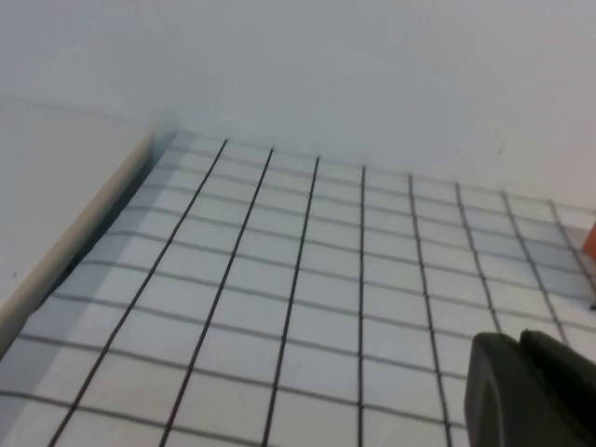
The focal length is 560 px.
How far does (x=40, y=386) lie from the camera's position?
30.7 centimetres

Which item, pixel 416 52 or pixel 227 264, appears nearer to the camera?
pixel 227 264

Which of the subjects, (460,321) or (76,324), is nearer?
(76,324)

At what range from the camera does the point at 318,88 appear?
0.582 metres

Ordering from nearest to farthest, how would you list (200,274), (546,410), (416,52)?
1. (546,410)
2. (200,274)
3. (416,52)

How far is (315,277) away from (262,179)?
15.8cm

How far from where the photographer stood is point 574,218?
23.60 inches

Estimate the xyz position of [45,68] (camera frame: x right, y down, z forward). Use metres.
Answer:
(-0.266, -0.168, 0.595)

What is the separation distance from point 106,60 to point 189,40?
9.2 centimetres

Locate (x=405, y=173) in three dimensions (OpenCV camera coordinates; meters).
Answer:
(0.116, -0.061, 0.624)

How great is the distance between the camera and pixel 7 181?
0.472 m

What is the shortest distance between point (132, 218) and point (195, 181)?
0.286ft

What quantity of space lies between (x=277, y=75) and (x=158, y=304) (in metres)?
0.296

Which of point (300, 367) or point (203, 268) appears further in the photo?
point (203, 268)

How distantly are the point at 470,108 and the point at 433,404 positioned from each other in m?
0.340

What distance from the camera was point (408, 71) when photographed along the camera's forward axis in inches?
22.18

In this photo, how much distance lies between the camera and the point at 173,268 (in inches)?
16.25

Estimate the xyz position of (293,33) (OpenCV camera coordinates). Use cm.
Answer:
(-0.6, -19.0, 55.3)

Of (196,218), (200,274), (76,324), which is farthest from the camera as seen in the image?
(196,218)

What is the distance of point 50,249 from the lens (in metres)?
0.408

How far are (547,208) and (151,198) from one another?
410mm

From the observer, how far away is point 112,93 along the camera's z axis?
60.7 centimetres

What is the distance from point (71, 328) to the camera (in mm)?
346
